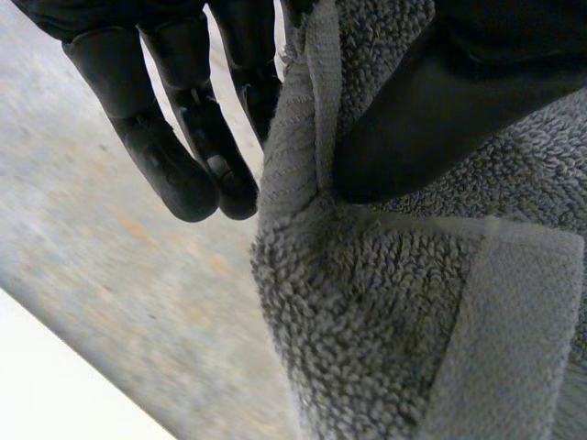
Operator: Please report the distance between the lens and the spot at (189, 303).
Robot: approx. 63.1 centimeters
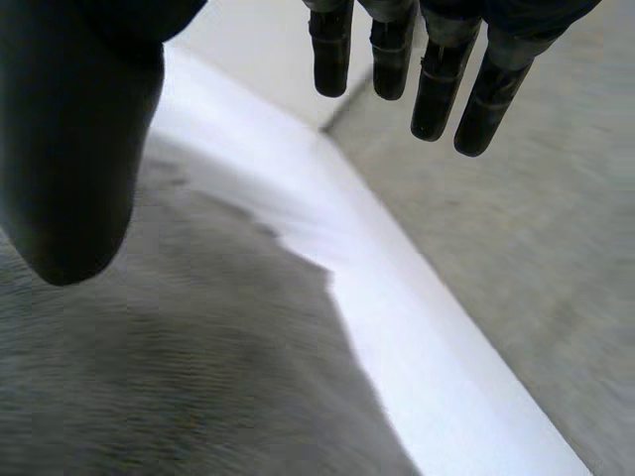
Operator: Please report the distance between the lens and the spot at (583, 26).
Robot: approx. 58.5 centimeters
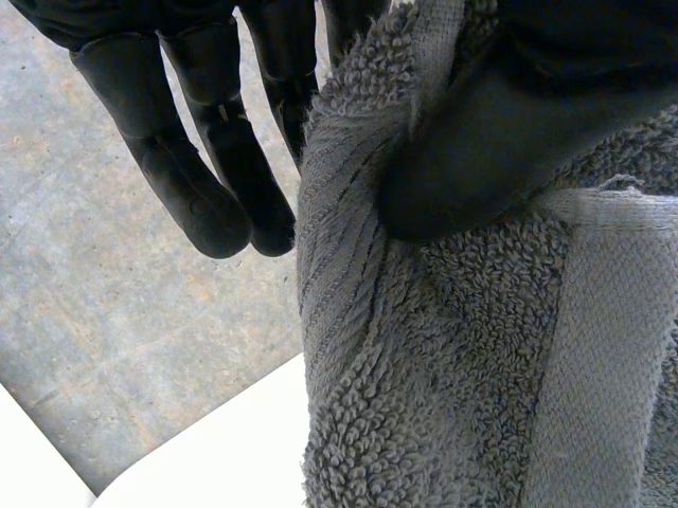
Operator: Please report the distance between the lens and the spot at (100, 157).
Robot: approx. 51.2 centimeters
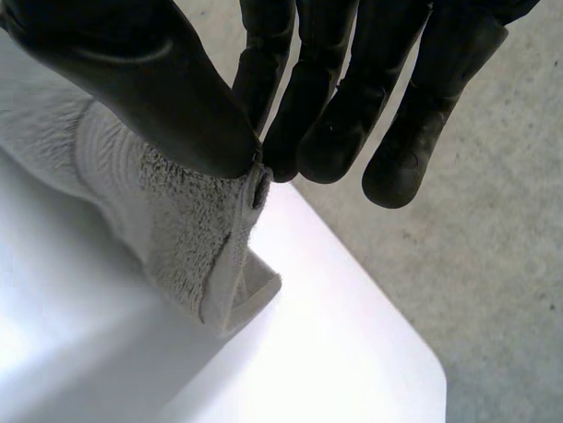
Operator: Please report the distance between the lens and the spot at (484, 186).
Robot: approx. 60.6 centimeters
